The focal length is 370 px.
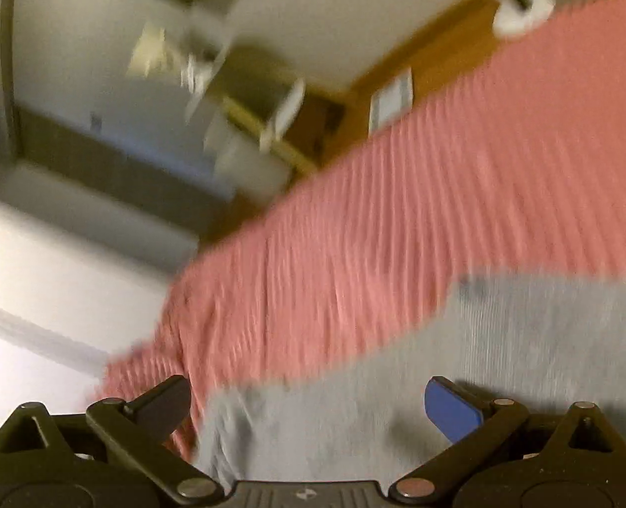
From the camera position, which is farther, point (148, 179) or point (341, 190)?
point (148, 179)

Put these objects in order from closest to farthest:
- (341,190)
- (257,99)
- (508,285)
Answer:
(508,285) < (341,190) < (257,99)

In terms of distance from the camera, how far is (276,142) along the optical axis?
168.7 cm

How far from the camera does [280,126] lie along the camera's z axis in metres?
1.73

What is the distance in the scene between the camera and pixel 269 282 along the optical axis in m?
0.46

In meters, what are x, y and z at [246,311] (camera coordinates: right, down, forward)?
(-0.090, 0.076, 0.492)

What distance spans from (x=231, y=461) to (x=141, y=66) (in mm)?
1809

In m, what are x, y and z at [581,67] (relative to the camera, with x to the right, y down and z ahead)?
(0.197, -0.146, 0.198)

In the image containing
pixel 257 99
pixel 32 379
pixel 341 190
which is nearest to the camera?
pixel 341 190

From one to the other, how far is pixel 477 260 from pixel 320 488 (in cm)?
20.9

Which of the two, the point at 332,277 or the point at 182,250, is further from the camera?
the point at 182,250

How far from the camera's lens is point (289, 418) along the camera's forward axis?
0.30 metres

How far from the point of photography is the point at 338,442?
24.3 centimetres

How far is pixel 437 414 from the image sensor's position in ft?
0.36

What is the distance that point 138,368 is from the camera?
609 millimetres

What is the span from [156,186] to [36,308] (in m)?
1.68

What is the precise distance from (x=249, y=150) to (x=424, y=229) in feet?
5.78

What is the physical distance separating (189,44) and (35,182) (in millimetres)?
2068

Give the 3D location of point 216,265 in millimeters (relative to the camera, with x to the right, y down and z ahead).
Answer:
(-186, 20, 706)

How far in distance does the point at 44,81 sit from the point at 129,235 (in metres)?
1.65

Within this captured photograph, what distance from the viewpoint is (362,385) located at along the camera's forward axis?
24.2cm

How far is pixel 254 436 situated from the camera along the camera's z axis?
0.33 m

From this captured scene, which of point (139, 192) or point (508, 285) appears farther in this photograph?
point (139, 192)
